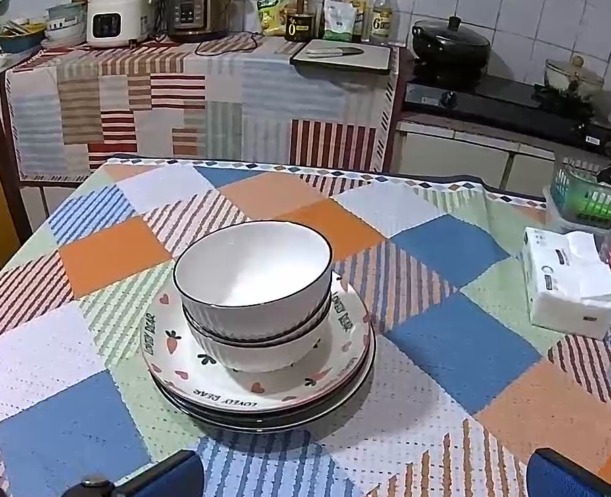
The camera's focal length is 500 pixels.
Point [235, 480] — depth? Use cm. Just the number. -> 33.3
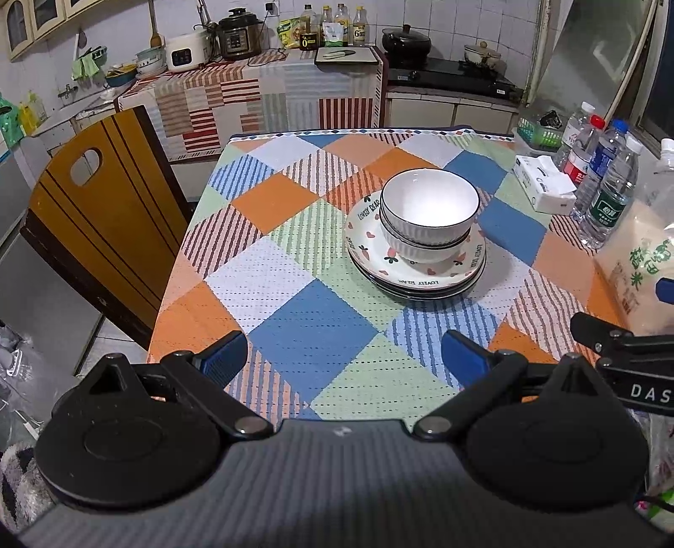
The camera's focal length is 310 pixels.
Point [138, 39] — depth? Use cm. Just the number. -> 120.1
